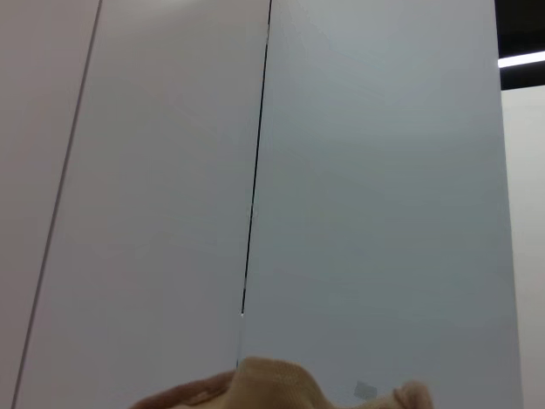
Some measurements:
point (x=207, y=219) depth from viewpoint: 777 millimetres
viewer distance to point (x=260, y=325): 853 millimetres
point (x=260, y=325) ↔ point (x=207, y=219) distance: 204 millimetres
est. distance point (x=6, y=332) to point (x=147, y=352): 206 millimetres
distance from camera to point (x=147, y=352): 635 millimetres
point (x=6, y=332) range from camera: 456 millimetres
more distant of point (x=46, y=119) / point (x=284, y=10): point (x=284, y=10)
